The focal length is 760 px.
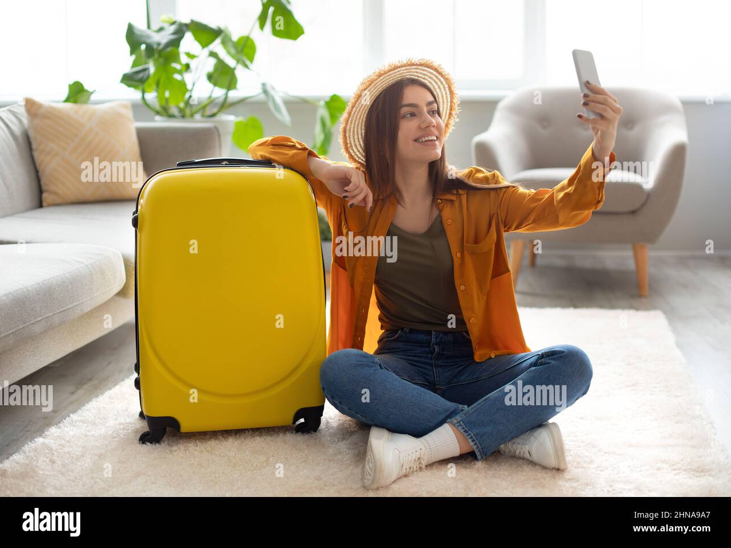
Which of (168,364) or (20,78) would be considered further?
(20,78)

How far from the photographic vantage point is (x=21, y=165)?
270 cm

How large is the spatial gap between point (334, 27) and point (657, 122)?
1644mm

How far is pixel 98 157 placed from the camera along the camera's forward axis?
277 cm

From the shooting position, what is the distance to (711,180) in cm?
372

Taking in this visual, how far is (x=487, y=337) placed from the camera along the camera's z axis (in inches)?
66.2

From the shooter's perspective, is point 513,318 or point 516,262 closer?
point 513,318

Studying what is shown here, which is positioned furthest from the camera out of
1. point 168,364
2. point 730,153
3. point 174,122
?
point 730,153

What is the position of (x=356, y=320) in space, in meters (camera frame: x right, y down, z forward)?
(-0.02, 0.10, 1.70)

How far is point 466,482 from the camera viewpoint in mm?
1417

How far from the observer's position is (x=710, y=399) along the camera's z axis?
191 cm

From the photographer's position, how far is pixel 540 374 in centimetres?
149

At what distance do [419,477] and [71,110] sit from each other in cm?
206

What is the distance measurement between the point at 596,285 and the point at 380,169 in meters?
1.82

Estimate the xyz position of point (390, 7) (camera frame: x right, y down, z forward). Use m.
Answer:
(0.12, -1.33, 3.83)

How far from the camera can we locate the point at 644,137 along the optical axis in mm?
3335

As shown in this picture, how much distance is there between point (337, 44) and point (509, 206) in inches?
98.2

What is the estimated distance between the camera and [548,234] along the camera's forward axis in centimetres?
308

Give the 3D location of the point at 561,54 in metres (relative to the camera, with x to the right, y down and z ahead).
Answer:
(0.98, -1.10, 3.82)

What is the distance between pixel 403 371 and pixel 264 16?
6.70 feet

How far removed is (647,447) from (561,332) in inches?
36.2

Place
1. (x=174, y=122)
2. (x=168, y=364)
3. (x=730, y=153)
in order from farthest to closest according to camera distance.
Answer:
(x=730, y=153) > (x=174, y=122) > (x=168, y=364)

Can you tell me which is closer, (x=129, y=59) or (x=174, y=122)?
(x=174, y=122)
